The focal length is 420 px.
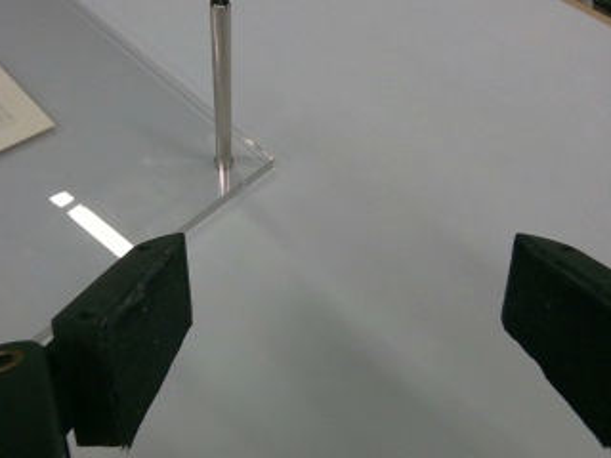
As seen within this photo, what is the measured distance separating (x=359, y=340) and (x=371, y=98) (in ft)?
0.410

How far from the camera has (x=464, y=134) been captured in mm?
206

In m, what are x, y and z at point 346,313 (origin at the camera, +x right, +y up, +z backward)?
(0.015, -0.030, -0.146)

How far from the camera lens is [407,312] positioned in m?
0.150

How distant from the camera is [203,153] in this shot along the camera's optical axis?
0.570 feet

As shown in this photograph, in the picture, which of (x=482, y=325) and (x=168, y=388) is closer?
(x=168, y=388)

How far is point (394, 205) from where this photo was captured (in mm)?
175

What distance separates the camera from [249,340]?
0.448 ft

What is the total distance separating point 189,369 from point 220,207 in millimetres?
61

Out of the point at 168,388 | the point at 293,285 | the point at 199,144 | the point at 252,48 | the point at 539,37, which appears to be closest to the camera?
the point at 168,388

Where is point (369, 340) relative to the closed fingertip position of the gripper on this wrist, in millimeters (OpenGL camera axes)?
(11, -30, -30)

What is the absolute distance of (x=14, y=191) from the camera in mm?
151

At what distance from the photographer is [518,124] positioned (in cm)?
21.7

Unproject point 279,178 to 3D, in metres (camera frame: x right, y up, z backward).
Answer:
(-0.011, 0.021, -0.173)

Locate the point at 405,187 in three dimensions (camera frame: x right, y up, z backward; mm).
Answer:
(44, 18, -181)

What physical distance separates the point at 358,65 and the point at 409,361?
15.6 cm

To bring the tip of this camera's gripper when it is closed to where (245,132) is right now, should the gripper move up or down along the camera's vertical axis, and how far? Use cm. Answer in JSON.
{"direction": "up", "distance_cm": 5.1}

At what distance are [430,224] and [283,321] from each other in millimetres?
76

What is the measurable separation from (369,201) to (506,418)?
9.3 centimetres

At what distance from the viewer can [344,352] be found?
13.9cm

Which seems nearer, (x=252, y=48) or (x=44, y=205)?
(x=44, y=205)

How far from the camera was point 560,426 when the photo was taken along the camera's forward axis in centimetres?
13.8

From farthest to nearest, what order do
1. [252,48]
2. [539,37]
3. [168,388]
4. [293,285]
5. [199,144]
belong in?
1. [539,37]
2. [252,48]
3. [199,144]
4. [293,285]
5. [168,388]

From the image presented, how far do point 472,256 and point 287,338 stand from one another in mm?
84

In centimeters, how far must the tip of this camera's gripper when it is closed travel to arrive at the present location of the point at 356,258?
4.7

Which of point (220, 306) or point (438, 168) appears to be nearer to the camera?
point (220, 306)

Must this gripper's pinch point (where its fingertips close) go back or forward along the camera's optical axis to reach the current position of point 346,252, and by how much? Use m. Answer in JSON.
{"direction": "forward", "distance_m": 0.047}
